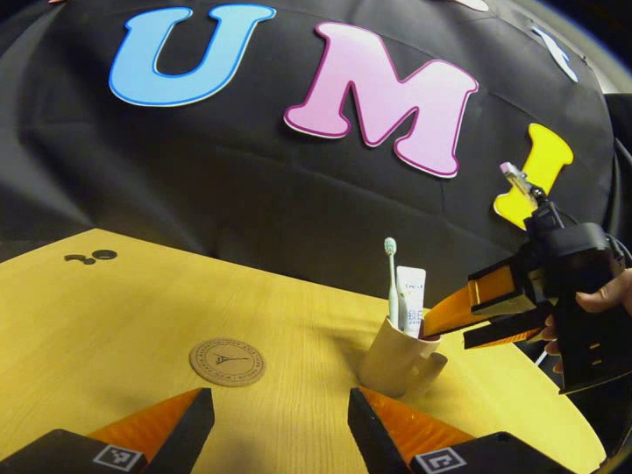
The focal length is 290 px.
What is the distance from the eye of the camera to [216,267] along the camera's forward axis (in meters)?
0.530

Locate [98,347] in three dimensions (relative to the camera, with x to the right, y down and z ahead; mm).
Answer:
(-229, 126, 209)

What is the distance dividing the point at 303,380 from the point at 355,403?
0.558 ft

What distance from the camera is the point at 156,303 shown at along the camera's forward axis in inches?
13.24

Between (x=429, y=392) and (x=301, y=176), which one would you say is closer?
(x=429, y=392)

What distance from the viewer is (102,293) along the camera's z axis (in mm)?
306

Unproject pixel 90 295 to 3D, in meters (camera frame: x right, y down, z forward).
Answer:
(-0.310, 0.082, 0.289)

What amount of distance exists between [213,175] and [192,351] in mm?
373

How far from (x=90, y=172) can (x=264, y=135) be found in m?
0.385

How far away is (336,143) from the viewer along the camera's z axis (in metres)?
0.498

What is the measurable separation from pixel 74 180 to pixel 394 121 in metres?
0.679

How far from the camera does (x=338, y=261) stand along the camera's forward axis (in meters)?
0.593

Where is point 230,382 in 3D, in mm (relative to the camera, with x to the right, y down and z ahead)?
(-83, 164, 236)

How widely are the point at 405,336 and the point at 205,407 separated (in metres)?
0.218

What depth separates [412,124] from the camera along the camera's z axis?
0.489m

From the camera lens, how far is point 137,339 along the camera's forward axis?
24.8 cm

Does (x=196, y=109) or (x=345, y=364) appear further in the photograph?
(x=196, y=109)

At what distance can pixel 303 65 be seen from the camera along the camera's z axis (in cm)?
43.5

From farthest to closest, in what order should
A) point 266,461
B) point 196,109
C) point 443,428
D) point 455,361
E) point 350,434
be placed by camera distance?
1. point 196,109
2. point 455,361
3. point 350,434
4. point 266,461
5. point 443,428

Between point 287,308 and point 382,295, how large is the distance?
28.0 centimetres

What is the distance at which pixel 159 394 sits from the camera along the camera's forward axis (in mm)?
186

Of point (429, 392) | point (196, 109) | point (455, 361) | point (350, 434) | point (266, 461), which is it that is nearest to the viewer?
point (266, 461)
